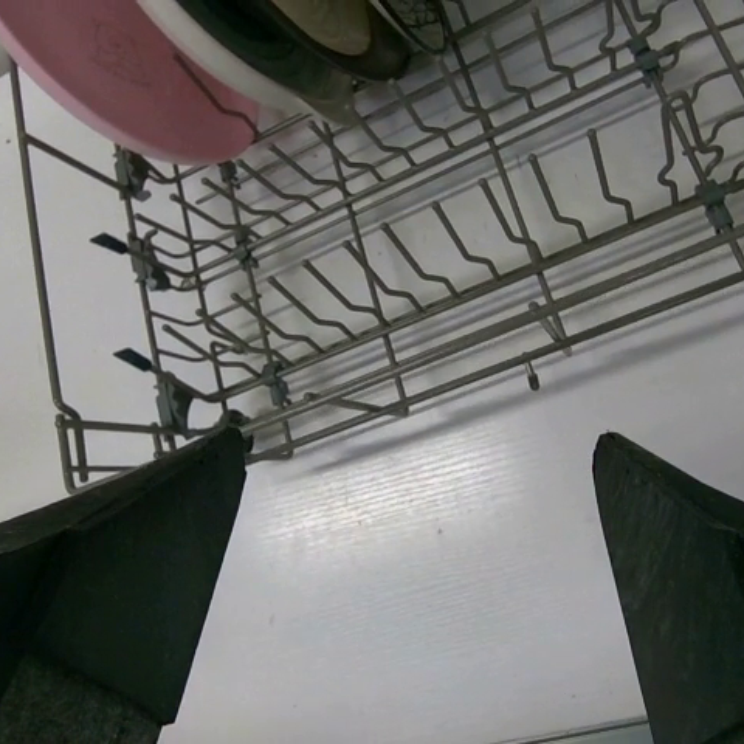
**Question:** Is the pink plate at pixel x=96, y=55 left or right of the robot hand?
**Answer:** left

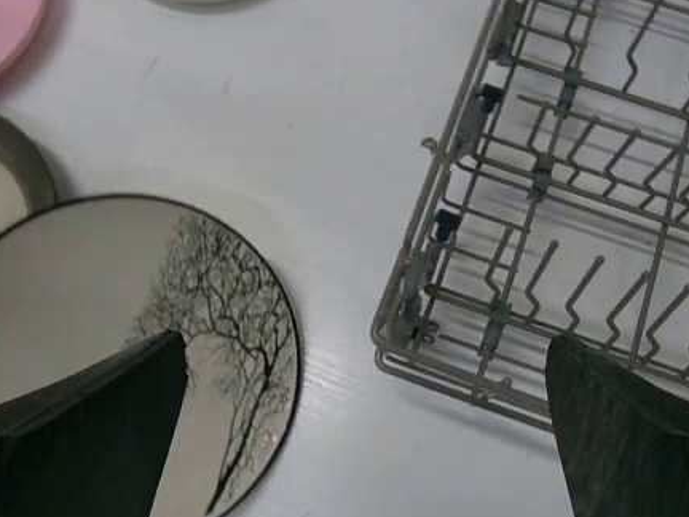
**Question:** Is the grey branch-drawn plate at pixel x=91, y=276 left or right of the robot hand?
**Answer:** left

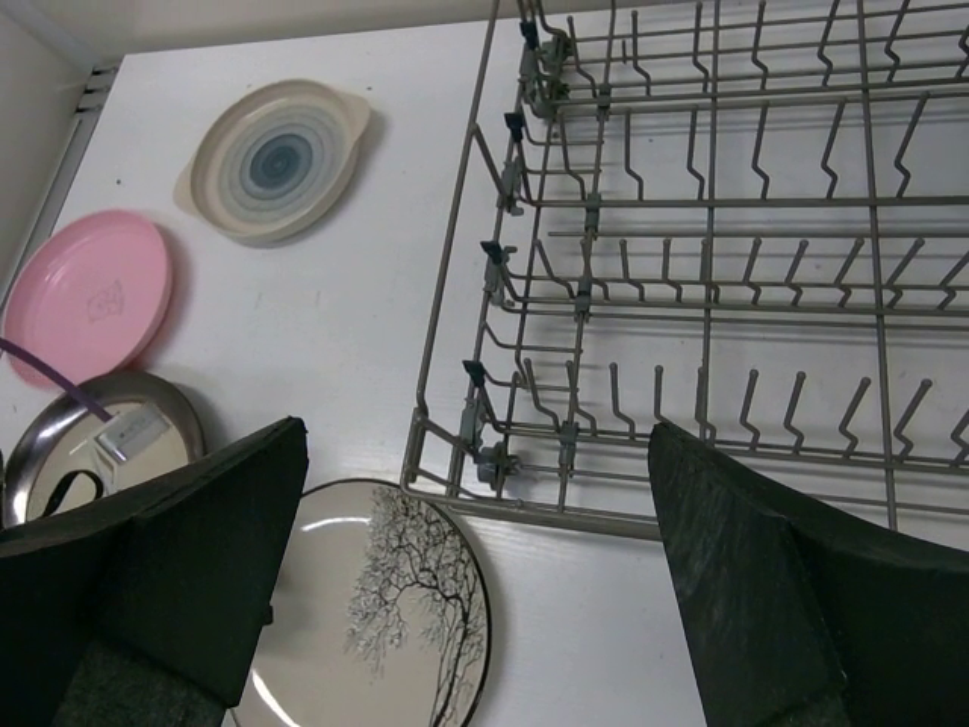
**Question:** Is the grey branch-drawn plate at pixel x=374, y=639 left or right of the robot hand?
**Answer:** left

